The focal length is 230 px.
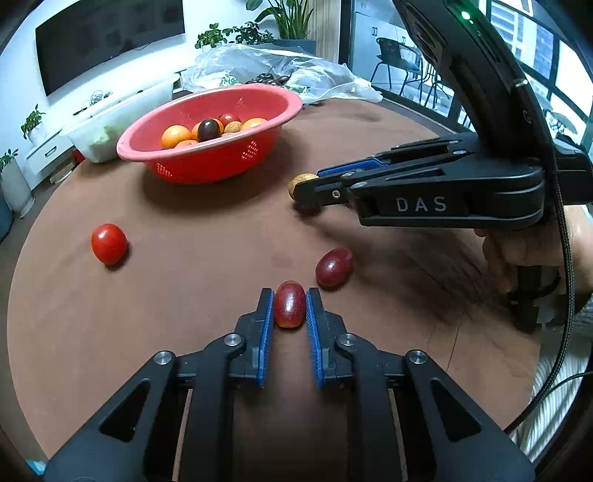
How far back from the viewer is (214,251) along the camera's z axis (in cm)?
15.6

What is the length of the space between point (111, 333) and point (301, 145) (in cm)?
26.0

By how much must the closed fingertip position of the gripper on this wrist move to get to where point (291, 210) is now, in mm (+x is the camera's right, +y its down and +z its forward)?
(2, -57, 51)

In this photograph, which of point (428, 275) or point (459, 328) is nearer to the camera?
point (459, 328)

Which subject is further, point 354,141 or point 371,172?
point 354,141

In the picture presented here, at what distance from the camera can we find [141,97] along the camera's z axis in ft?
0.695

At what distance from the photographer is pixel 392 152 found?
0.480ft

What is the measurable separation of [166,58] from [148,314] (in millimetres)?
2306

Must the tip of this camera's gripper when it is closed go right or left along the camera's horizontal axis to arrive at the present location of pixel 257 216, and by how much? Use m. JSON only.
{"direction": "left", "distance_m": 0.025}

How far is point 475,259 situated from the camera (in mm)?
146

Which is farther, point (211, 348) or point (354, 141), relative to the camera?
point (354, 141)

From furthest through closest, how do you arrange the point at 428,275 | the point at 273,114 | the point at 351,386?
the point at 273,114 > the point at 428,275 > the point at 351,386

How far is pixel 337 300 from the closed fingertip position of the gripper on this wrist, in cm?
2.9

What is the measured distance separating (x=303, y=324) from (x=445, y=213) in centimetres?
9.4

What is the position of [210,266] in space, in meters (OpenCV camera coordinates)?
(-0.054, 0.019, 0.148)

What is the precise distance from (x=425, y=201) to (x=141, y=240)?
0.195 m

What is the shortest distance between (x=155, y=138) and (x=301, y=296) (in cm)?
24.8

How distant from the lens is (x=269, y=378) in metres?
0.104

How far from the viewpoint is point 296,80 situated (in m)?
0.304

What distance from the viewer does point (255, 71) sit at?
0.359 metres

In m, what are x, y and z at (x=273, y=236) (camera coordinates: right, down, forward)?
(-0.011, -0.001, 0.165)

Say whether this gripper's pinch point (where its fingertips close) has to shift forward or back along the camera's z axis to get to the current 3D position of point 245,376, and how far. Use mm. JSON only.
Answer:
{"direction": "back", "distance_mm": 67}

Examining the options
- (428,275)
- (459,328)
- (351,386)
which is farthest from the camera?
(428,275)

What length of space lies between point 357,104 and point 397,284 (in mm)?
369

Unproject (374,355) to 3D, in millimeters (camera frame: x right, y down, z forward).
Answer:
(30, 41, 69)

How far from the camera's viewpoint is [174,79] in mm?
254

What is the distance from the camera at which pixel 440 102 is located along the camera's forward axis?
1.908 m
